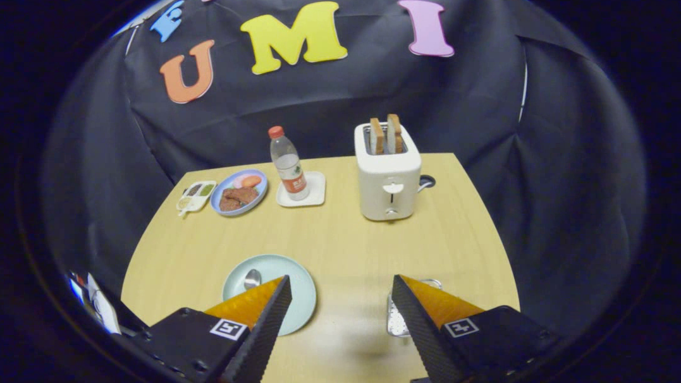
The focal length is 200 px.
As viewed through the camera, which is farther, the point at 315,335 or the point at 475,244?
the point at 475,244

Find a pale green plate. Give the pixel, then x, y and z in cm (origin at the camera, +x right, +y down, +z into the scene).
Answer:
(300, 289), at (-7.7, 21.1, 33.8)

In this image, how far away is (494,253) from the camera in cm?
33.2

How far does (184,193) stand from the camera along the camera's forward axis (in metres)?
0.603

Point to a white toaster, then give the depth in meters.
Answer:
(388, 179), 0.362 meters

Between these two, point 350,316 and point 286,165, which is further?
point 286,165

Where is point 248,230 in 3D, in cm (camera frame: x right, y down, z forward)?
(-23.7, 11.4, 47.6)

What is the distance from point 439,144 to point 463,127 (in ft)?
0.460

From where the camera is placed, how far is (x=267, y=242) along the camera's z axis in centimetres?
44.3

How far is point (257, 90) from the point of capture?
0.612 meters

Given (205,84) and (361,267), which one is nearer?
(361,267)

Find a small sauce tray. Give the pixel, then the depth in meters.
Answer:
[196, 196], 0.586 meters

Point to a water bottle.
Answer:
(288,164)

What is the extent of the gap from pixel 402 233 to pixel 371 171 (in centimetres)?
18.0

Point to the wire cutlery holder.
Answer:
[396, 322]

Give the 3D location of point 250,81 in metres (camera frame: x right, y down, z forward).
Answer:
(-0.332, -0.460, 0.585)

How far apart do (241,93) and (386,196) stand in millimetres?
674

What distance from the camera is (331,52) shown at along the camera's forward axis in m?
0.523

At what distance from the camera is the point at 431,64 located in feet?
1.692

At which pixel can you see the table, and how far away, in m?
[344,238], 0.435 m

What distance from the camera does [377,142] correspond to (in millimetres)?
390

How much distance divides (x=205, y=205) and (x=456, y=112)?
98.2 cm

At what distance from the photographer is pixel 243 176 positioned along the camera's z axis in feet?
2.078
